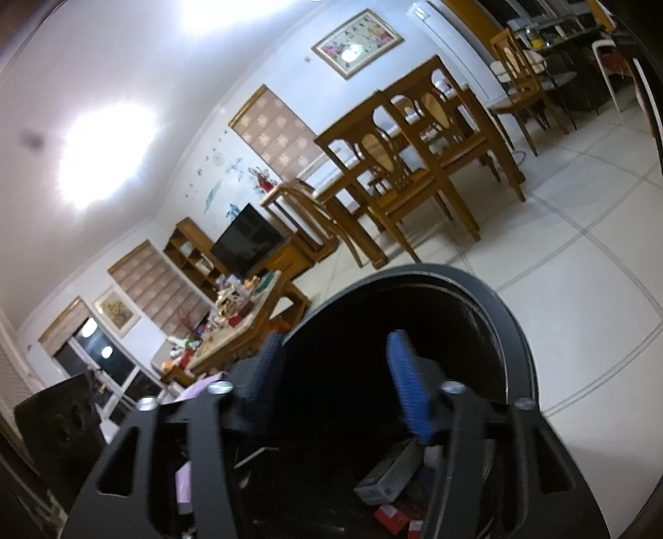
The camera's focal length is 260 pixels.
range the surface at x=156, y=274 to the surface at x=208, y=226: 126.9 cm
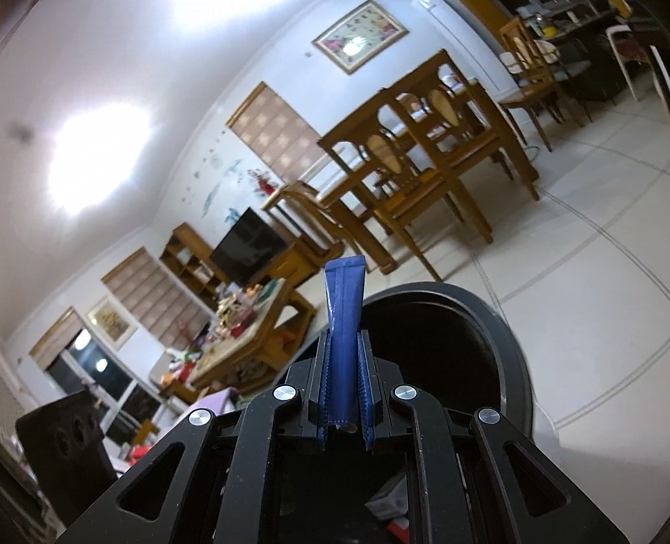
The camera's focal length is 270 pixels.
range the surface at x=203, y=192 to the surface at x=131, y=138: 163.6 cm
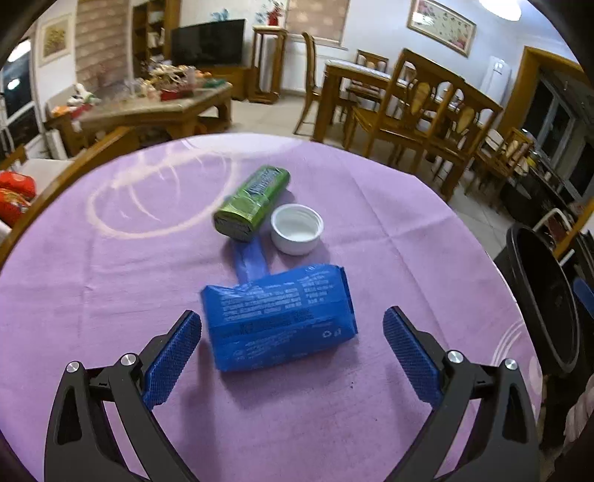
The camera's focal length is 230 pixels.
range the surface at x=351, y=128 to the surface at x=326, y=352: 189.0 cm
